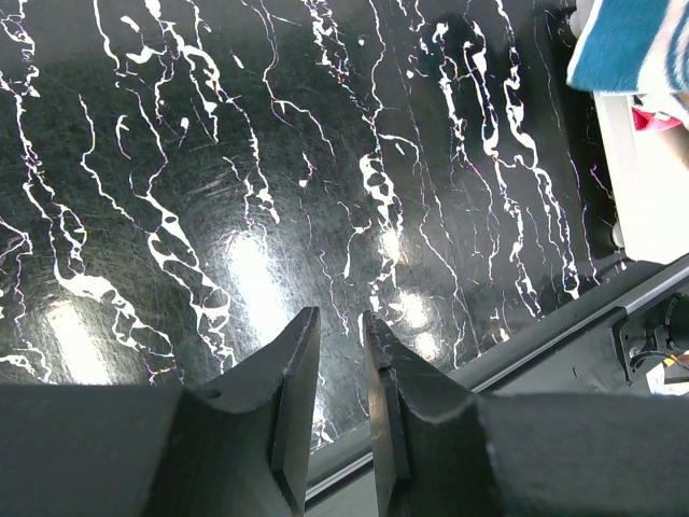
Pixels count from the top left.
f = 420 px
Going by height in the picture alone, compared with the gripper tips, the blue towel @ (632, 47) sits higher.
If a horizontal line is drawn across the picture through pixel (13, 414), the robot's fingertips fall above it.
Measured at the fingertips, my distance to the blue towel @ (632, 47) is 13.3 inches.
